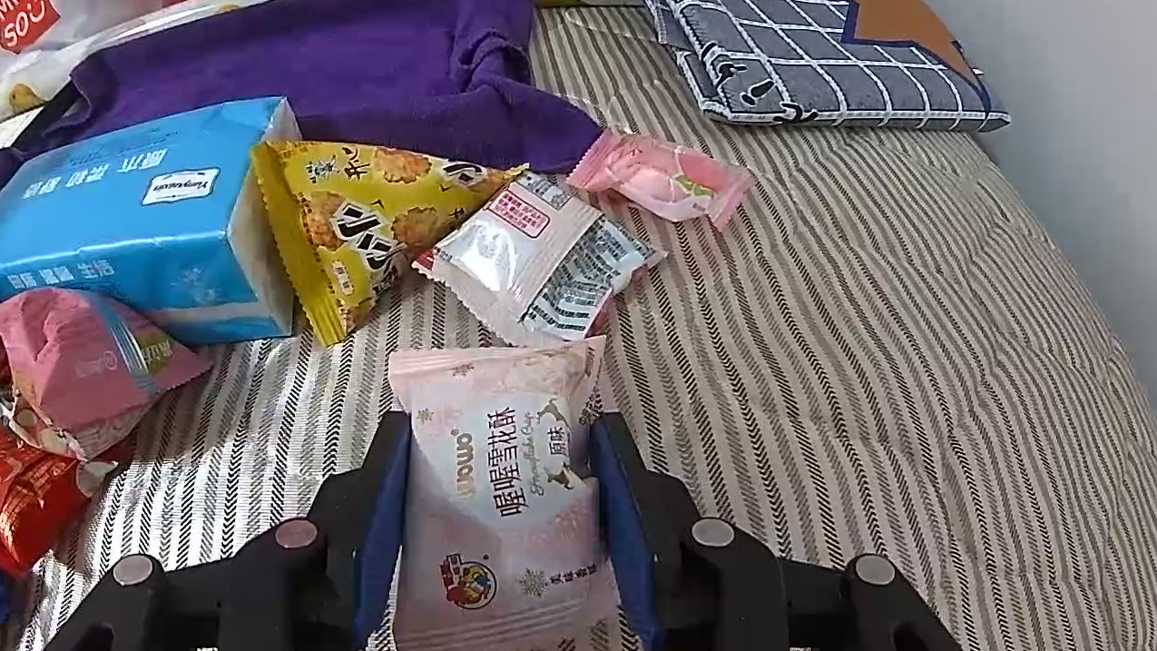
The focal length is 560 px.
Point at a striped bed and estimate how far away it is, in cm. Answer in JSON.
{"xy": [873, 382], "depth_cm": 16.4}
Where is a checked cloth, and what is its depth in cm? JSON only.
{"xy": [782, 10], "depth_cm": 31.0}
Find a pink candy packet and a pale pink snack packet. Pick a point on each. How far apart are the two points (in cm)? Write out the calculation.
Pink candy packet: pixel (655, 178), depth ≈ 21.1 cm
Pale pink snack packet: pixel (507, 500), depth ≈ 9.6 cm
Difference in the image plane ≈ 10.0 cm
Depth difference = 21.1 - 9.6 = 11.5 cm
Total distance = √(difference in the image plane² + depth difference²) = √(10.0² + 11.5²) = 15.2 cm
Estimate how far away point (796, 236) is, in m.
0.217
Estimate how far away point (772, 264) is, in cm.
20.5
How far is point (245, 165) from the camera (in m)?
0.168
